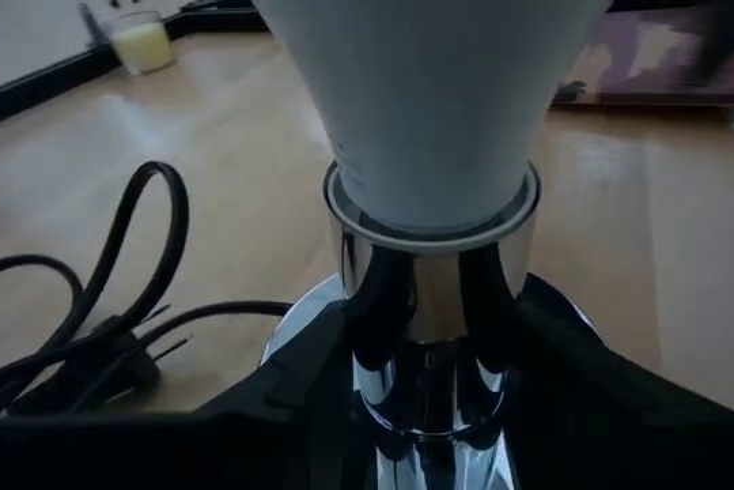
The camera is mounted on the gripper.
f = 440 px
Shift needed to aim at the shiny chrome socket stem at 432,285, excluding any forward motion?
Left 0.00 m, up 0.02 m

